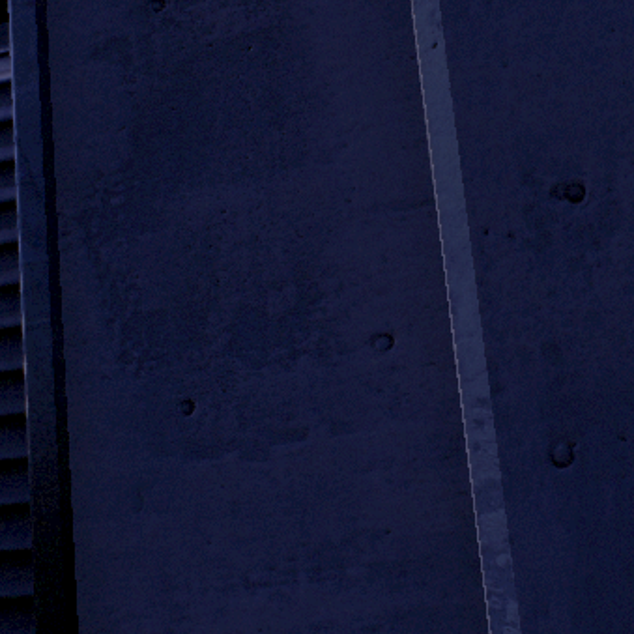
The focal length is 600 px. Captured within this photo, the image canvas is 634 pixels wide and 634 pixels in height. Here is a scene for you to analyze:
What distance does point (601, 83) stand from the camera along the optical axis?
1144 mm

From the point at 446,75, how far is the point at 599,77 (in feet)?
0.94

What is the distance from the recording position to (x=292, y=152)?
1487 mm

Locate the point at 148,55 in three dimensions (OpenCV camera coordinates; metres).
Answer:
(-0.43, -0.67, 1.62)

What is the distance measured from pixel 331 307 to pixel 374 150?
0.39 meters

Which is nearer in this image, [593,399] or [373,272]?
[593,399]

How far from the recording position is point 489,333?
1.11m

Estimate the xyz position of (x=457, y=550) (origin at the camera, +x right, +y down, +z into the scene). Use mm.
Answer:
(305, 509, 1249)

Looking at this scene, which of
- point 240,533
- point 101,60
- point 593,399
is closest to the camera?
point 593,399

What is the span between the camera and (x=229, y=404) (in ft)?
4.64

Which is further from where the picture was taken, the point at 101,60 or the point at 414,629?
the point at 101,60

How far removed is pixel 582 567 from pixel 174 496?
90 centimetres

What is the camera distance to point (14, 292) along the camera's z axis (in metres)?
1.93

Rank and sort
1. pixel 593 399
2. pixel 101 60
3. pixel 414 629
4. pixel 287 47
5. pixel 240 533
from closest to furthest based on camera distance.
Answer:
pixel 593 399 < pixel 414 629 < pixel 240 533 < pixel 287 47 < pixel 101 60

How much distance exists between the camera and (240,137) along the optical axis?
152 cm

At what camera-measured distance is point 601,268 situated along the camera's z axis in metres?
1.09

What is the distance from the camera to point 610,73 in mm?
1144

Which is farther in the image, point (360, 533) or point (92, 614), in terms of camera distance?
point (92, 614)

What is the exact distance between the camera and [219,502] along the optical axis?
4.52ft

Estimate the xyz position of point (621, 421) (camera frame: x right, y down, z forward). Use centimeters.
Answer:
(54, 19, 103)

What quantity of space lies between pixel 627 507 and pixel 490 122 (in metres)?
0.75

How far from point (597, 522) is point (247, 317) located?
0.86 meters

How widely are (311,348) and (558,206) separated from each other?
606 millimetres
